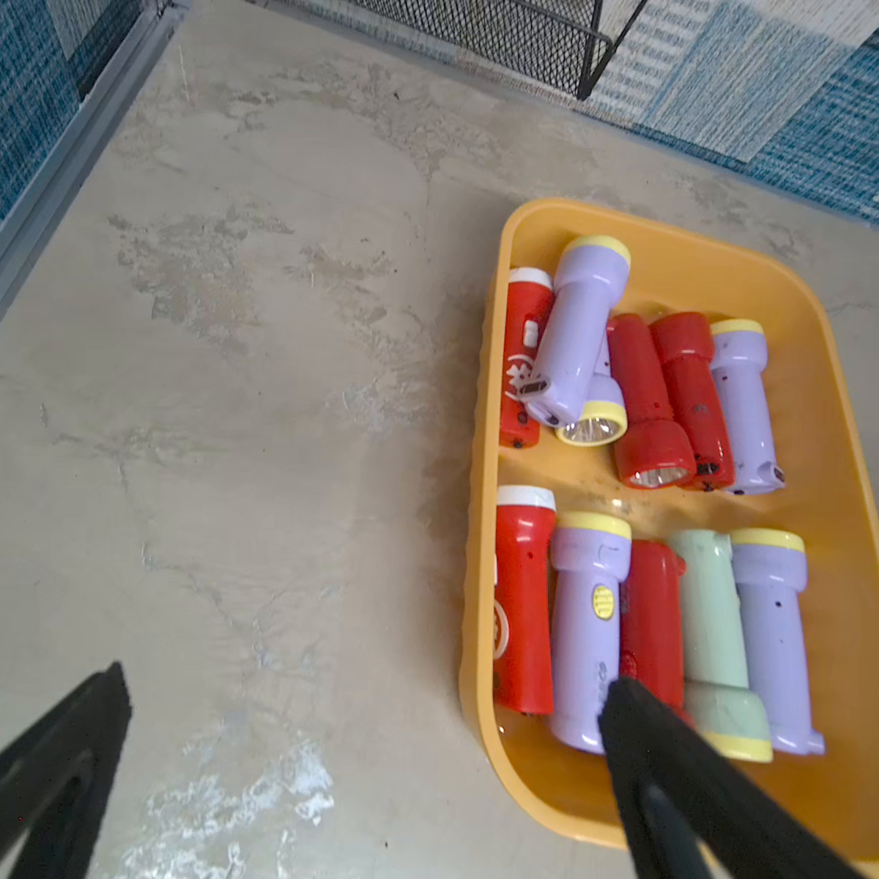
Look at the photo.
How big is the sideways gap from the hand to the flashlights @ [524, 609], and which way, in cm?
8.6 to the right
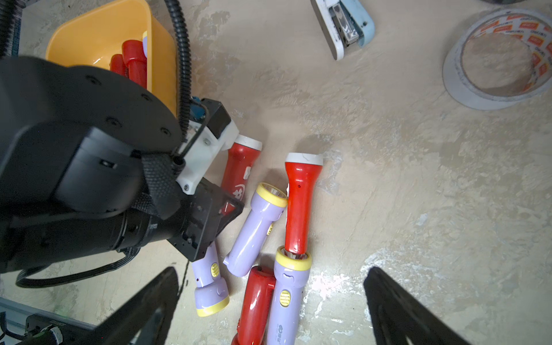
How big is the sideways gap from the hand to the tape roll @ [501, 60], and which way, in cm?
25.7 to the right
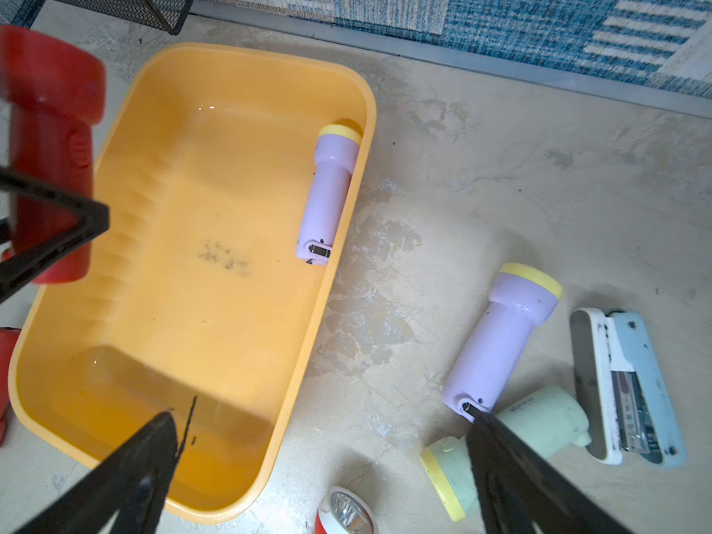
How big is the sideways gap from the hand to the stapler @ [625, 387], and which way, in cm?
22.5 to the right
